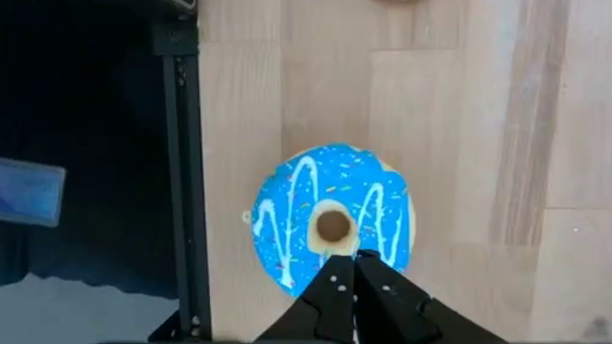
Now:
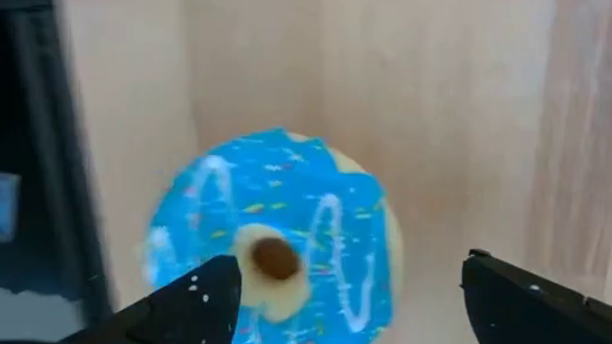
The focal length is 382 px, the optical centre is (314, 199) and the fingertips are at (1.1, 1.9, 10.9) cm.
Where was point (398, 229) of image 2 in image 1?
[413, 208]
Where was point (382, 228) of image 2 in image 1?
[406, 205]
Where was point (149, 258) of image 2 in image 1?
[256, 220]
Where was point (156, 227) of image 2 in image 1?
[265, 199]
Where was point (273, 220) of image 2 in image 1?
[341, 197]
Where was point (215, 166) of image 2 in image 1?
[307, 162]
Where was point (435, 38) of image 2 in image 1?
[440, 95]
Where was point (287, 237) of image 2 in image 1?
[348, 209]
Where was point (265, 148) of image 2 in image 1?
[339, 153]
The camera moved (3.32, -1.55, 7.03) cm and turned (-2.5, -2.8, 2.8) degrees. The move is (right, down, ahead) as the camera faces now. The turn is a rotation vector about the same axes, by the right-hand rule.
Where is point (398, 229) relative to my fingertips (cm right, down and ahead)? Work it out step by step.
In image 1: (413, 208)
Lens distortion: small
With the camera's turn undone = (413, 208) rotated by (2.5, 2.8, -2.8) degrees = (433, 186)
Shift in y = 186 - 229 = -43 px
Pixels from centre = 186 - 199 = -13 px
Depth = (focal length * move down - pixels from centre * move ahead) / shift = (382 * (-1.55) - (-13) * 7.03) / (-43) = (-592.1 - (-91.39)) / (-43) = -500.71 / (-43) = 11.6 cm
Right of the camera = (x - centre x) * depth / focal length = (398 - 314) * 11.6 / 382 = 2.6 cm
Down from the camera = (y - centre y) * depth / focal length = (229 - 199) * 11.6 / 382 = 0.9 cm
Offset = (right, down, depth) - fingertips = (2.6, 0.9, 11.6) - (1.1, 1.9, 10.9) = (1.5, -1.0, 0.7) cm
Would closing now pinch that exact spot? maybe
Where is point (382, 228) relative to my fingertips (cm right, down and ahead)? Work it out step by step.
In image 1: (406, 205)
Lens distortion: small
With the camera's turn undone = (406, 205) rotated by (2.5, 2.8, -2.8) degrees = (426, 183)
Shift in y = 183 - 228 = -45 px
Pixels from centre = 183 - 199 = -16 px
Depth = (focal length * move down - pixels from centre * move ahead) / shift = (382 * (-1.55) - (-16) * 7.03) / (-45) = (-592.1 - (-112.48)) / (-45) = -479.62 / (-45) = 10.7 cm
Right of the camera = (x - centre x) * depth / focal length = (382 - 314) * 10.7 / 382 = 1.9 cm
Down from the camera = (y - centre y) * depth / focal length = (228 - 199) * 10.7 / 382 = 0.8 cm
Offset = (right, down, depth) - fingertips = (1.9, 0.8, 10.7) - (1.1, 1.9, 10.9) = (0.8, -1.1, -0.2) cm
Would closing now pinch that exact spot? maybe
